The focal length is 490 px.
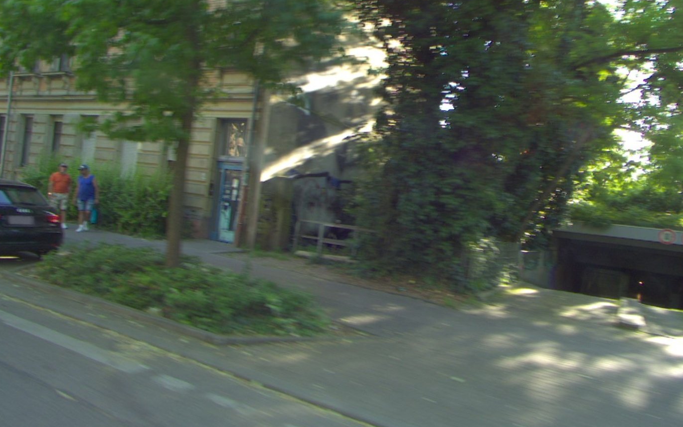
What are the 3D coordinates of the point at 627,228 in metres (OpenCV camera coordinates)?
(11.84, 0.58, 19.46)

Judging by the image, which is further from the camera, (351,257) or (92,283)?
(351,257)

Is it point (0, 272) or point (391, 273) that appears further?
point (391, 273)

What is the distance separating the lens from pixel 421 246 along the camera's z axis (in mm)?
10752

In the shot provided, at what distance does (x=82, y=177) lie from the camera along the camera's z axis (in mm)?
13968

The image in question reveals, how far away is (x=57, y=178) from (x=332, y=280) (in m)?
8.62

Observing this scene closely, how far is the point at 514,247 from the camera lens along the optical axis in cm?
1389

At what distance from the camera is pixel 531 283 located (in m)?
16.7

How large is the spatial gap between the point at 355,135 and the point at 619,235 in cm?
1172

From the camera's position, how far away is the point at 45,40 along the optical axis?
7.06 metres

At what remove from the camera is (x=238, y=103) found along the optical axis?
14.4 meters

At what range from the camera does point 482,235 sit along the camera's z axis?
1243cm

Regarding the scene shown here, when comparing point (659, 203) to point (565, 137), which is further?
point (659, 203)

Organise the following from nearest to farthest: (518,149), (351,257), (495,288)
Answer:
1. (518,149)
2. (495,288)
3. (351,257)

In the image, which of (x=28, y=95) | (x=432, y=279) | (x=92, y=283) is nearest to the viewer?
(x=92, y=283)

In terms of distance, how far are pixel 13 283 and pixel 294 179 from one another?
27.5 feet

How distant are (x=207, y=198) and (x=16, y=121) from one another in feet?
36.2

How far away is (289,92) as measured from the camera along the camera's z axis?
708 cm

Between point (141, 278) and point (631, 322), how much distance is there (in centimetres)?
872

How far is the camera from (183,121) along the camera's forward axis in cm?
707

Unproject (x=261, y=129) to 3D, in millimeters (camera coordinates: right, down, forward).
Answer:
(-2214, -2236, 13969)

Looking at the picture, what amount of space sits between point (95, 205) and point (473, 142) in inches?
411

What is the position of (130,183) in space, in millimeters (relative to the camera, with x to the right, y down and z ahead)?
(-6297, -866, 15247)
